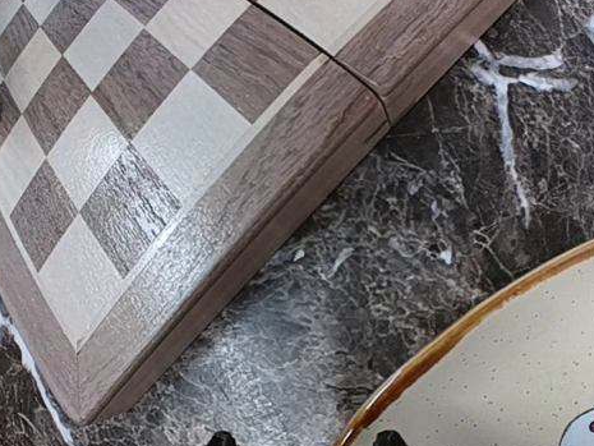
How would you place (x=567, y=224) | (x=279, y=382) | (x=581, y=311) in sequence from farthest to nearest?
(x=279, y=382)
(x=567, y=224)
(x=581, y=311)

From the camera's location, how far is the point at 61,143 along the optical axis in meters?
0.142

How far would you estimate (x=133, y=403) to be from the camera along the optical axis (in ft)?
0.458

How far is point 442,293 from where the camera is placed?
121mm

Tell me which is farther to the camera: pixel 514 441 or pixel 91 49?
pixel 91 49

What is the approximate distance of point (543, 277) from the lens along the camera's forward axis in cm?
8.8

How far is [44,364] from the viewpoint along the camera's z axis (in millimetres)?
133

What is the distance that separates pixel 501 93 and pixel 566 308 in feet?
0.225

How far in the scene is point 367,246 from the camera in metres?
0.130

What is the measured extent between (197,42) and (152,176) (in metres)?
0.044

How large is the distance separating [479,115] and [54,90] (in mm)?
153

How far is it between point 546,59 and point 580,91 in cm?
1.5

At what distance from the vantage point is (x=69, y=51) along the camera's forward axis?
0.148 metres

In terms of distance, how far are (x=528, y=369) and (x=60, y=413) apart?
0.178 meters

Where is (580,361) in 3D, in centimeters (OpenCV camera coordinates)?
(7.4, 3.6, 9.4)

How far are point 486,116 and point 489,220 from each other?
3.2cm

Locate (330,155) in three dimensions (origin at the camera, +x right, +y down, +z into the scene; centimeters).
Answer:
(0.9, -1.8, 11.4)

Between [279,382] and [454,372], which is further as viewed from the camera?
[279,382]

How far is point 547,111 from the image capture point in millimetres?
117

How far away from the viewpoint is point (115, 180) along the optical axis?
131mm

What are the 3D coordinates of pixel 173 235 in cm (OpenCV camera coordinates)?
(-3.5, 0.4, 12.1)

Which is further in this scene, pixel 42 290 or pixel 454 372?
pixel 42 290

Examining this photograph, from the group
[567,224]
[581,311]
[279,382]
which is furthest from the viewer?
[279,382]
